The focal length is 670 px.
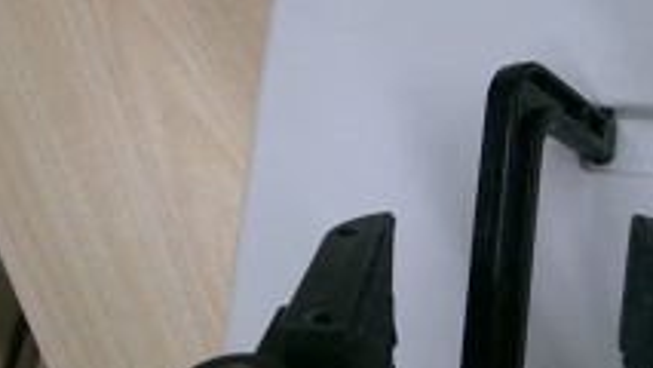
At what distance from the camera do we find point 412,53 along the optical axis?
16.5 centimetres

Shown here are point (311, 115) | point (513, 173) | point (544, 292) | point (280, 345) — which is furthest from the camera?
point (311, 115)

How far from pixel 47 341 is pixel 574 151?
0.165 meters

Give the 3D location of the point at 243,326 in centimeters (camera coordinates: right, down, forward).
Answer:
(-1.9, 3.5, 16.7)

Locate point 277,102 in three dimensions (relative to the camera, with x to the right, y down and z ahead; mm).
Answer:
(-11, -20, 174)

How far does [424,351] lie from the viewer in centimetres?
15.3

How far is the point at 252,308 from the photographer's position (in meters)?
0.167

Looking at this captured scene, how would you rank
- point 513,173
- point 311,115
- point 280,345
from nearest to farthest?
1. point 280,345
2. point 513,173
3. point 311,115

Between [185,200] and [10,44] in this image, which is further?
[10,44]

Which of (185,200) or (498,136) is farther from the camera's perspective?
(185,200)

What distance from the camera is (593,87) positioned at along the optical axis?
5.90 inches

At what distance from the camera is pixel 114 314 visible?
8.28 inches

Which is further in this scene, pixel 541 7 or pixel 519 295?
pixel 541 7

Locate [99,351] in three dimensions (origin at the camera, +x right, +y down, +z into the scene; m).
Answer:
(-0.066, 0.050, 0.210)

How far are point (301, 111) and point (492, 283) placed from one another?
0.089 m

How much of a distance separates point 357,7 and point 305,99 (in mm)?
27

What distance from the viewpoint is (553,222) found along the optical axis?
0.489 feet

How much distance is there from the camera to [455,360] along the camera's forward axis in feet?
0.491

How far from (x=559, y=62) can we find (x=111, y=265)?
14.3 centimetres

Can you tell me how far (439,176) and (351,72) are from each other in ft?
0.115

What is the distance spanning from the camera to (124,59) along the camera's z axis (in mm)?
225

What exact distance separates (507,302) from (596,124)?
0.068m

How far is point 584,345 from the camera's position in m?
0.140
